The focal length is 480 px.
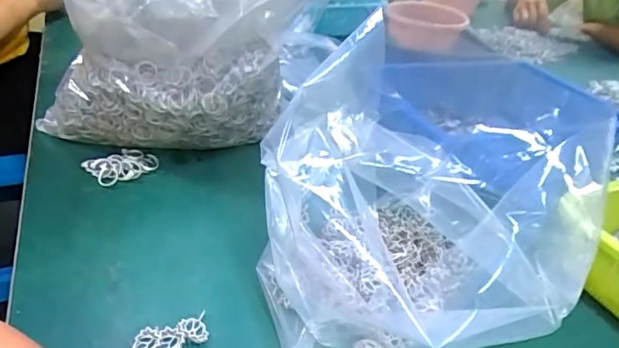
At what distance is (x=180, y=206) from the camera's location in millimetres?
481

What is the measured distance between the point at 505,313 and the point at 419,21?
67.1 centimetres

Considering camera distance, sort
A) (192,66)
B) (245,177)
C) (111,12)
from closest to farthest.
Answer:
1. (111,12)
2. (192,66)
3. (245,177)

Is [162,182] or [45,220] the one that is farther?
[162,182]

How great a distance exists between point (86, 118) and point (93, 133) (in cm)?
2.3

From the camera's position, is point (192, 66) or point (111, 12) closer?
point (111, 12)

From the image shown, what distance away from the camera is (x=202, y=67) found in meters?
0.483

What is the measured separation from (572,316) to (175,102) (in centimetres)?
40.7

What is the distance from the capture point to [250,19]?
474 mm

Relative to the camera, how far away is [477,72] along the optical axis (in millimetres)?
774

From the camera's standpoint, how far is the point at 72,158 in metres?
0.507

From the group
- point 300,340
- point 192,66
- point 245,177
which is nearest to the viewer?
point 300,340

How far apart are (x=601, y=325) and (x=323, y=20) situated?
729 mm

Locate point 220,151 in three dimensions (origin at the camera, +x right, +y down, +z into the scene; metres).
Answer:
(-0.107, -0.027, 0.568)

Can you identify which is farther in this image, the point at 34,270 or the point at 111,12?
the point at 111,12

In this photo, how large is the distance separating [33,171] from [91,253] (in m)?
0.149

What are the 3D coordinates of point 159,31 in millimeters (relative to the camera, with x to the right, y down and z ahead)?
(-143, -135, 455)

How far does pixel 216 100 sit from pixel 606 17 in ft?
4.128

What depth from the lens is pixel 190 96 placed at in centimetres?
47.0

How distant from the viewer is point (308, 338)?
0.365 meters

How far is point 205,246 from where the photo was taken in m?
0.434

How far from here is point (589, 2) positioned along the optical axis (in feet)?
4.465

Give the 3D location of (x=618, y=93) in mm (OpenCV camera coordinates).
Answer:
(555, -144, 934)
